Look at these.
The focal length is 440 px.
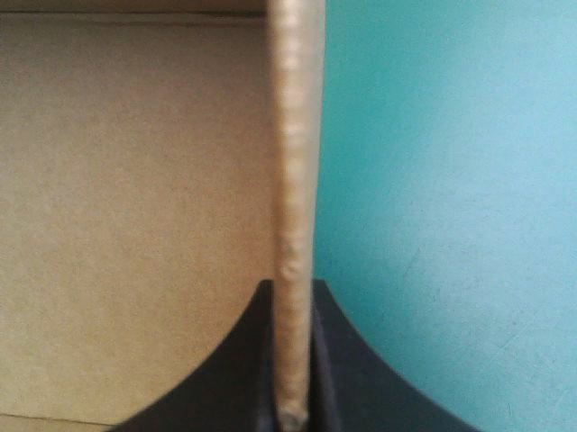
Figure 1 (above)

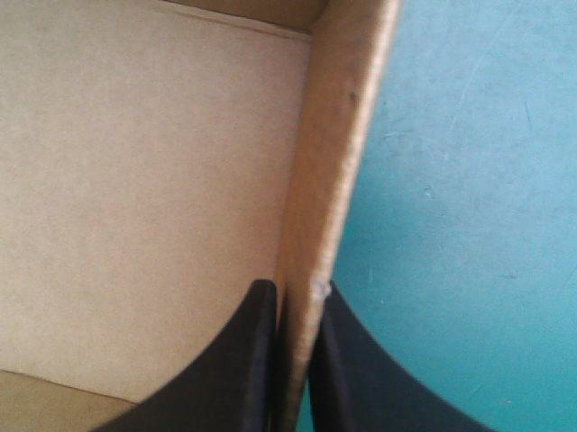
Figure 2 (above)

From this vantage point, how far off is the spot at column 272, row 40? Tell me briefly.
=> The depth is 6.4 in.
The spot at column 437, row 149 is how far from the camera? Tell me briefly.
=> 7.0 in from the camera.
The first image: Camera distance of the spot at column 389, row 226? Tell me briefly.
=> About 14.4 in from the camera.
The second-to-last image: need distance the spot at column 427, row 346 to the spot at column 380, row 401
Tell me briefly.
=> Just about 11.2 in.
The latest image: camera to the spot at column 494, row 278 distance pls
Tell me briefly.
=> I'd say 7.3 in.
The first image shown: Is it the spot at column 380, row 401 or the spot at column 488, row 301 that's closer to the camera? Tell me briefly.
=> Looks like the spot at column 380, row 401.
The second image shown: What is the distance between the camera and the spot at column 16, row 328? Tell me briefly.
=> 7.7 in.
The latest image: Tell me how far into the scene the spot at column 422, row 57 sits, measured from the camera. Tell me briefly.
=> Estimated at 6.9 in.
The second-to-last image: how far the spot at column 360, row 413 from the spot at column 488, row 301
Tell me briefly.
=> That's roughly 11.7 in.
